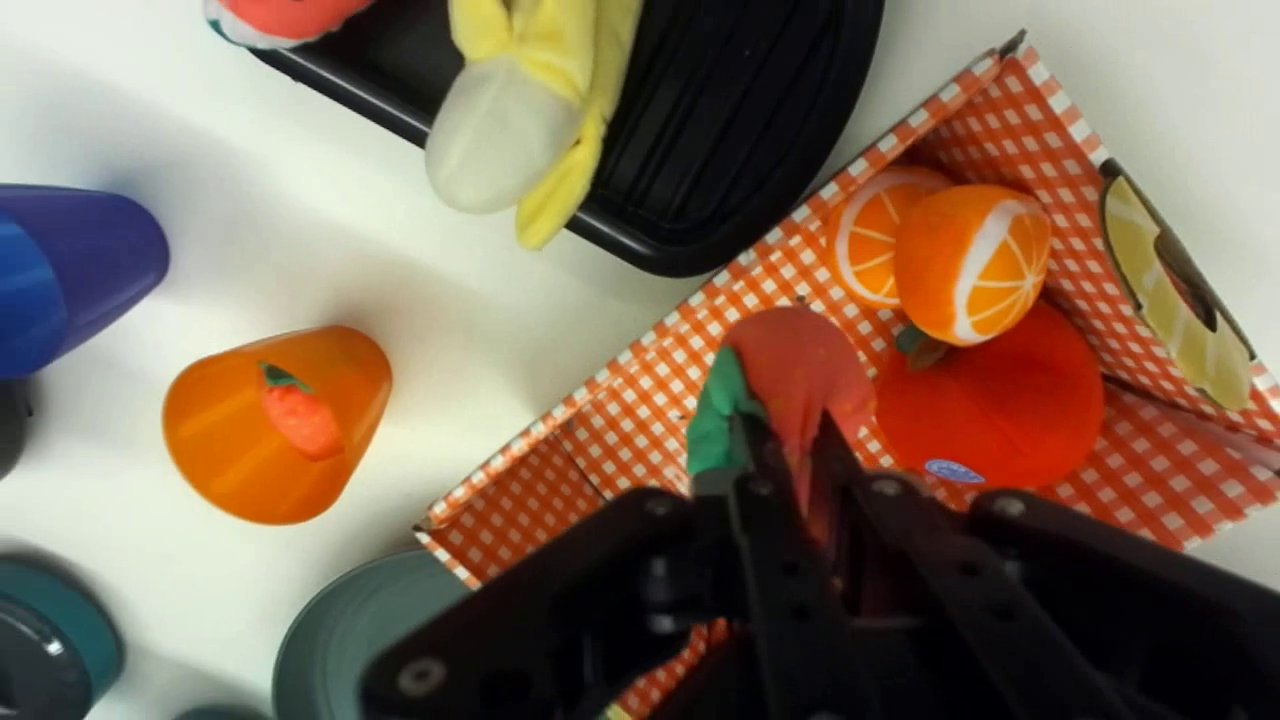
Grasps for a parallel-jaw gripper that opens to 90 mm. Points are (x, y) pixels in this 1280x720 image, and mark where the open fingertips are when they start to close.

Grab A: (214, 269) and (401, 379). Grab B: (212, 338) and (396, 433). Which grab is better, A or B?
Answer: B

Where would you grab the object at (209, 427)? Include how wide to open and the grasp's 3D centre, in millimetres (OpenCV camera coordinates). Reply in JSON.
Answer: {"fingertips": [[250, 322], [382, 463]], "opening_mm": 90, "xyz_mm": [-156, 16, 354]}

